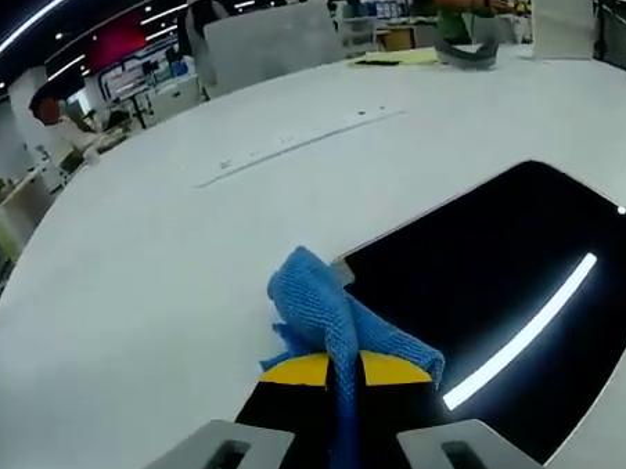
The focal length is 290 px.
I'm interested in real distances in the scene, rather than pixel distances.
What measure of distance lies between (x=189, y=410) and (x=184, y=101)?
2.67 metres

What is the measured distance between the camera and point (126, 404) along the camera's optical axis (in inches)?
5.21

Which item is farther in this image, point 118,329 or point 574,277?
point 118,329

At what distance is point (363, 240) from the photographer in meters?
0.20

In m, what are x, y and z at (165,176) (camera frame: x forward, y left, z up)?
(0.386, 0.217, 0.082)

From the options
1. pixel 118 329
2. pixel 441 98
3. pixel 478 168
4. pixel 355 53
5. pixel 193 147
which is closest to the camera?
pixel 118 329

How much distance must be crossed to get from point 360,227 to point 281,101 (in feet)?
1.44

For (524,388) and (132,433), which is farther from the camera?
(132,433)

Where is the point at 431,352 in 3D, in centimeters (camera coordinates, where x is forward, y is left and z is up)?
(10.9, -4.9, -5.0)

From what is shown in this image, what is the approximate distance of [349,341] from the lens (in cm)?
10.7

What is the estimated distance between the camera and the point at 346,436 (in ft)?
0.26

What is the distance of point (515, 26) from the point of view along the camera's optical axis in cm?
102.2

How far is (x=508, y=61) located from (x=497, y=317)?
877mm

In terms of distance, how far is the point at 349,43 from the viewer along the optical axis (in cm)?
244.6

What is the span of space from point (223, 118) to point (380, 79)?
33.9cm

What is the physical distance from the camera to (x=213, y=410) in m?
0.13

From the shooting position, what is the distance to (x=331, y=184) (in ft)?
0.85

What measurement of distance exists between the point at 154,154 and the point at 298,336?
1.748ft

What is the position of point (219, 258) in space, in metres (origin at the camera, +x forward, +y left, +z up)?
(0.216, 0.072, -0.018)

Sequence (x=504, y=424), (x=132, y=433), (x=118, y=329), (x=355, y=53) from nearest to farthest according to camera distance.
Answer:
(x=504, y=424)
(x=132, y=433)
(x=118, y=329)
(x=355, y=53)

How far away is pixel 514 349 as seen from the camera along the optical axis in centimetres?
10.6

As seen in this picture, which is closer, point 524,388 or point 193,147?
point 524,388

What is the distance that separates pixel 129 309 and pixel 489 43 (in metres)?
0.85
